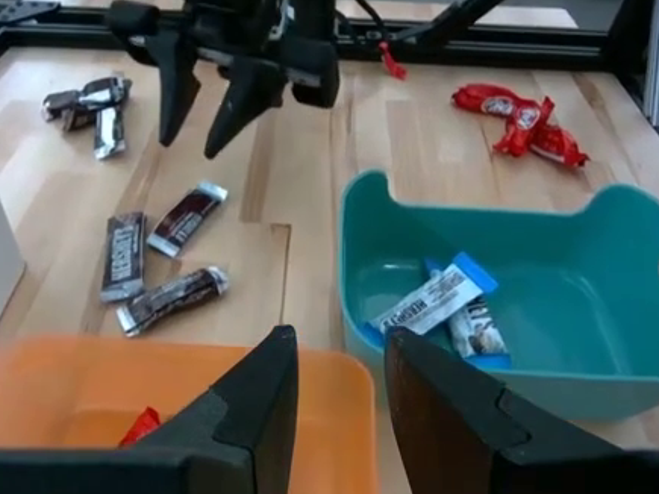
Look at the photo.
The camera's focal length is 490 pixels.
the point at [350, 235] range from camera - 32.7 cm
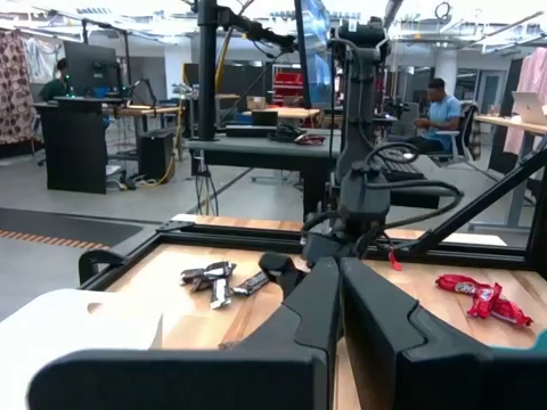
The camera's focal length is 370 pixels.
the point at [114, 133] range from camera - 543.8 cm
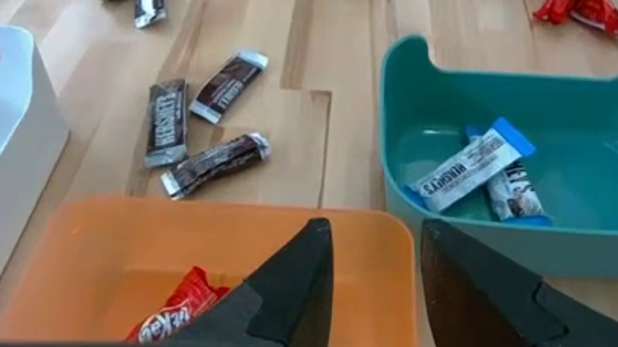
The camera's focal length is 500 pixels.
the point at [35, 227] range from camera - 33.0 cm
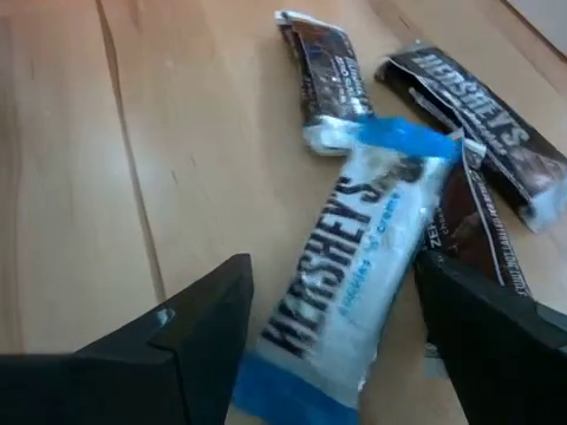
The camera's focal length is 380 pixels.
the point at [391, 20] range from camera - 17.6 cm
